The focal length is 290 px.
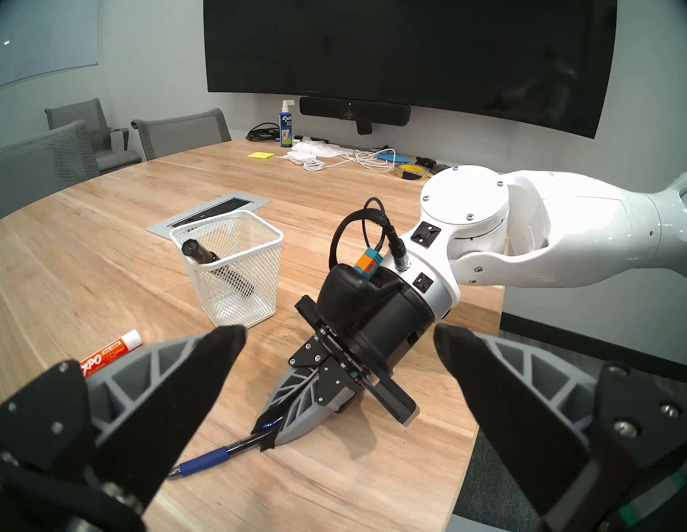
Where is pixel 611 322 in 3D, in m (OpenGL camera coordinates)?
(1.234, -0.270, -1.150)

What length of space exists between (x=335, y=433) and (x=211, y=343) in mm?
198

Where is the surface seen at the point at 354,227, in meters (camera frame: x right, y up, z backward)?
(0.024, 0.076, -0.579)

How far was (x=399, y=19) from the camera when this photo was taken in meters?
0.850

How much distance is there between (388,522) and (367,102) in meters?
1.166

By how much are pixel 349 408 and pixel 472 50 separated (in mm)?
1069

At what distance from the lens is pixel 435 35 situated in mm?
836

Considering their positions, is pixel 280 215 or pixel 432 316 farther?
pixel 280 215

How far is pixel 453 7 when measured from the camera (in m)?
0.765

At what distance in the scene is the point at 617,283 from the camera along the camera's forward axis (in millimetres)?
1065

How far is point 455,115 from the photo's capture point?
1.051m

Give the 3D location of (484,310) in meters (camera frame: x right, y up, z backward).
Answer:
(0.194, -0.063, -0.390)

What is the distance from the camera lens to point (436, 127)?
1102mm

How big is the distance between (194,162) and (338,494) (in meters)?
1.024

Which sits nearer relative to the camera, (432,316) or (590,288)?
(432,316)

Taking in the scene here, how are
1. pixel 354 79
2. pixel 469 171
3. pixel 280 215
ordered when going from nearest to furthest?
1. pixel 469 171
2. pixel 280 215
3. pixel 354 79

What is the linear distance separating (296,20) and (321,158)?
57.6 cm

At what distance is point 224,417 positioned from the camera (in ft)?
0.809

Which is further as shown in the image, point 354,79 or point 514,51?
point 354,79

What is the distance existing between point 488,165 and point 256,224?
1.071 metres

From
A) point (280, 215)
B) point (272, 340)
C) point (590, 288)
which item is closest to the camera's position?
point (272, 340)

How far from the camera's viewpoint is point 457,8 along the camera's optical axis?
76.1 cm

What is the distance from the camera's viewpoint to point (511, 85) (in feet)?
2.669
